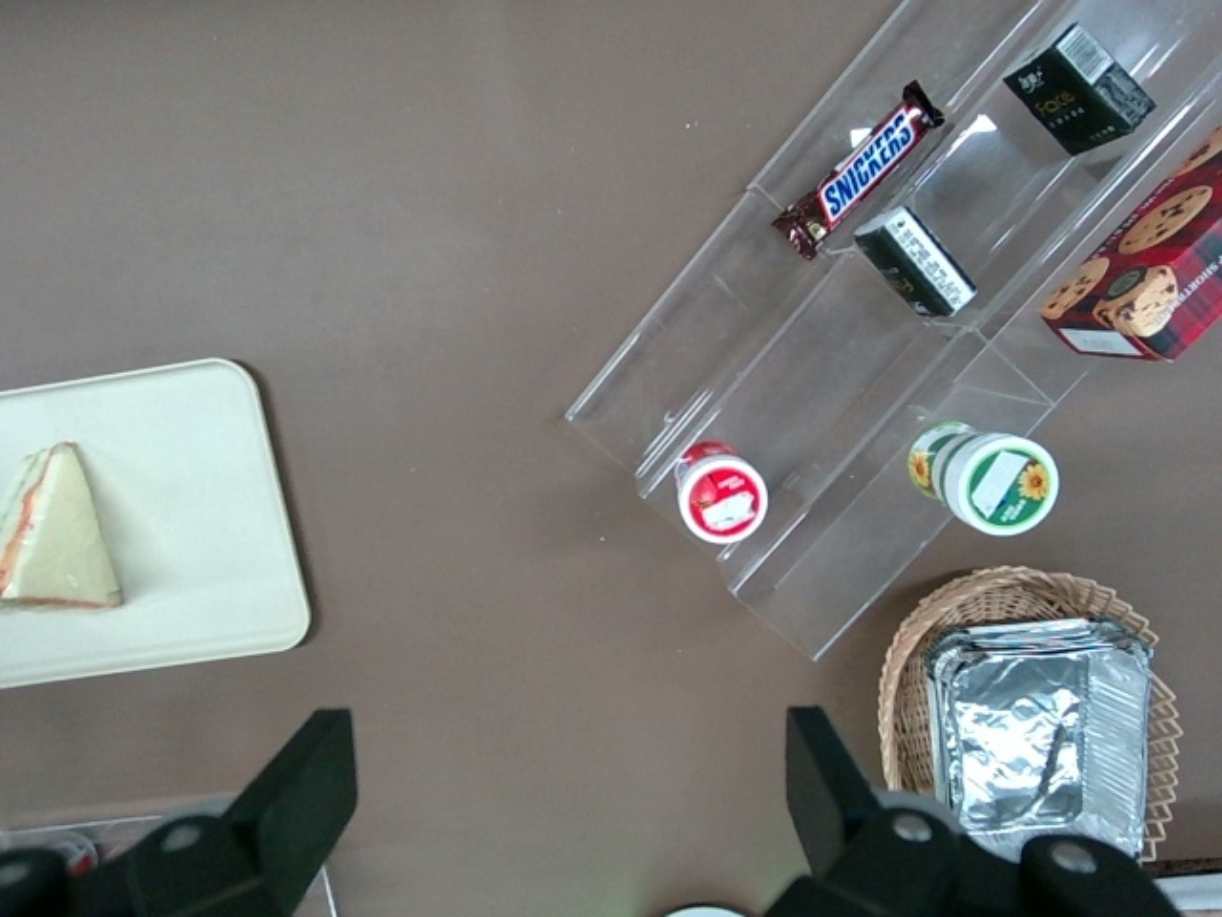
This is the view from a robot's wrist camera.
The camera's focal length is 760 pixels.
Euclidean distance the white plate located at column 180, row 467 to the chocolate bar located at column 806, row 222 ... 53.2 cm
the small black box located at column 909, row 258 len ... 7.0 cm
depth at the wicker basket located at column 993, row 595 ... 62.6 cm
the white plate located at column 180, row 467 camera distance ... 63.1 cm
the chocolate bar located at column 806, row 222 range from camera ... 51.0 cm
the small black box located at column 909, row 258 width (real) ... 3.6 cm
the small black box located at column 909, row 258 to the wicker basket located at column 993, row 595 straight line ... 33.4 cm
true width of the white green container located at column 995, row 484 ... 4.8 cm
